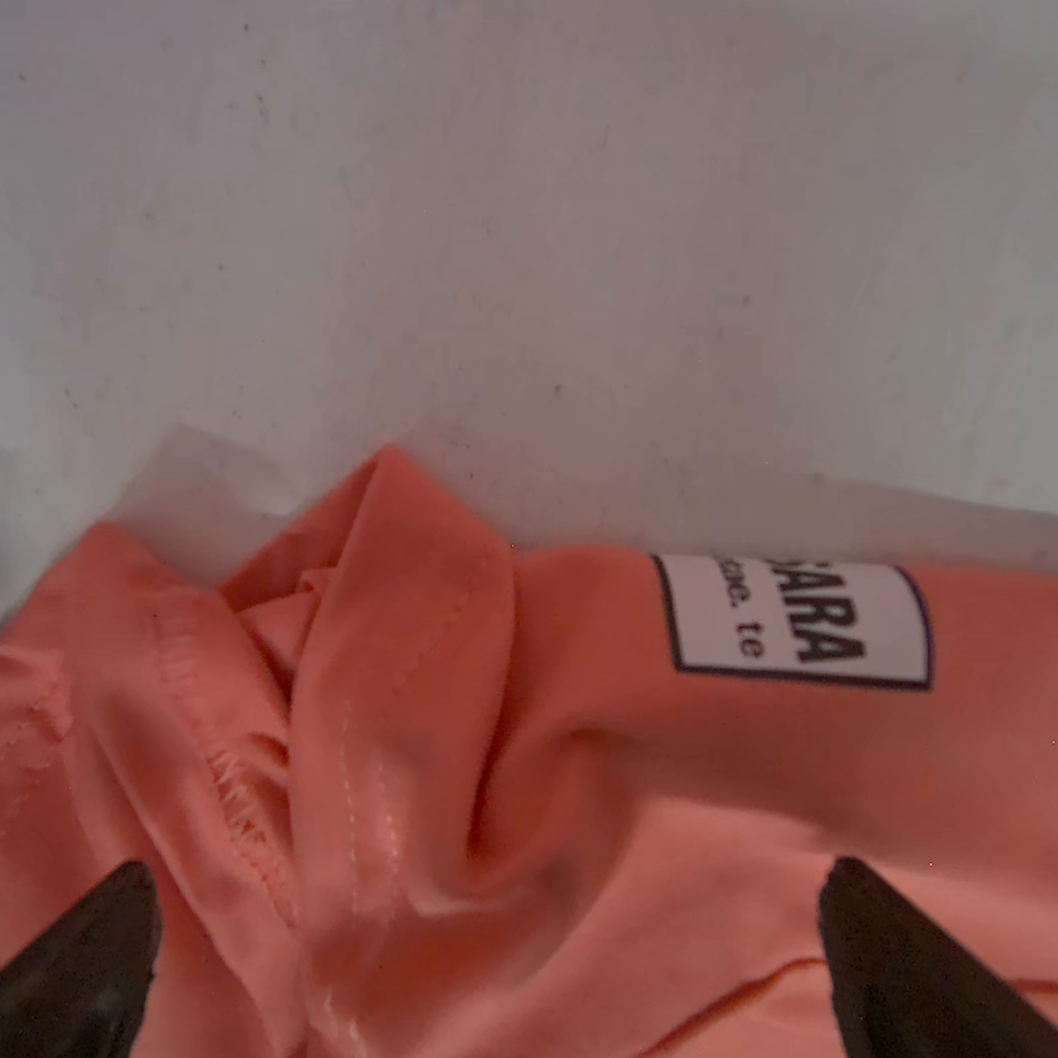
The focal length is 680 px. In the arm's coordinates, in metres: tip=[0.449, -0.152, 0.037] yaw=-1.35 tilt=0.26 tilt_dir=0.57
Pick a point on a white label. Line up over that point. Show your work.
White label: at (800, 621)
Spot straight below the gripper: (481, 912)
Offset right in the picture ≈ 0.044 m
Offset up in the picture ≈ 0.037 m
Picture right, in the arm's axes = (cos(yaw), sin(yaw)) = (cos(-1.35), sin(-1.35)) = (0.219, -0.976)
Picture up, in the arm's axes = (-sin(yaw), cos(yaw)) = (0.976, 0.219)
Move = offset right × picture right + offset up × picture up = 0.044 × (0.219, -0.976) + 0.037 × (0.976, 0.219) = (0.046, -0.035) m
Goal = tip + move = (0.449, -0.152) + (0.046, -0.035) = (0.495, -0.187) m
Length of the move = √(0.046² + (-0.035)²) = 0.058 m
Lined up before the move (within 0.02 m)? 0.058 ≥ 0.02, so no
